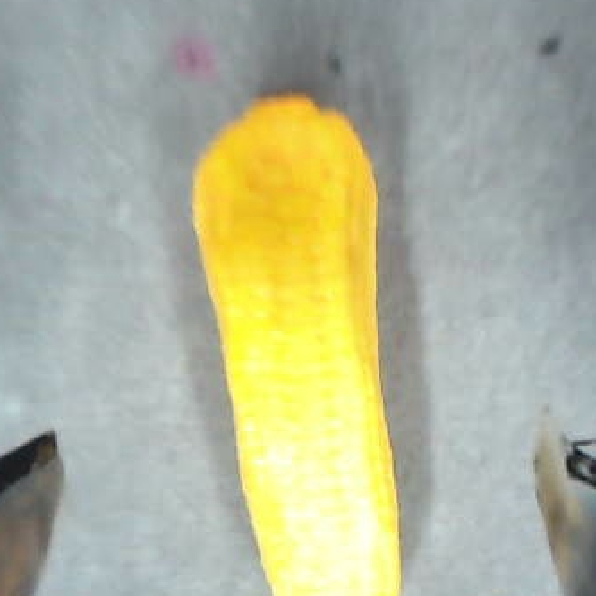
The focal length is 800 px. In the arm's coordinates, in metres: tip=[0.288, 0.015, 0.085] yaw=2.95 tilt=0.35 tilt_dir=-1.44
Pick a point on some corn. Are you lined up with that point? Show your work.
Corn: pixel (296, 430)
Where the gripper would land: (325, 412)
Error right in the image ≈ -0.006 m
Error up in the image ≈ -0.004 m
Image right, in the arm's axes = (cos(yaw), sin(yaw)) = (cos(2.95), sin(2.95)) = (-0.982, 0.190)
Image up, in the arm's axes = (-sin(yaw), cos(yaw)) = (-0.190, -0.982)
Move = error right * image right + error up * image up = -0.006 * (-0.982, 0.190) + (-0.004) * (-0.190, -0.982) = (0.007, 0.003) m
New position = tip + move = (0.288, 0.015) + (0.007, 0.003) = (0.295, 0.018) m
Distance to move = sqrt(0.007^2 + 0.003^2) = 0.008 m
Lined up (within 0.02 m)? 0.008 < 0.02, so yes
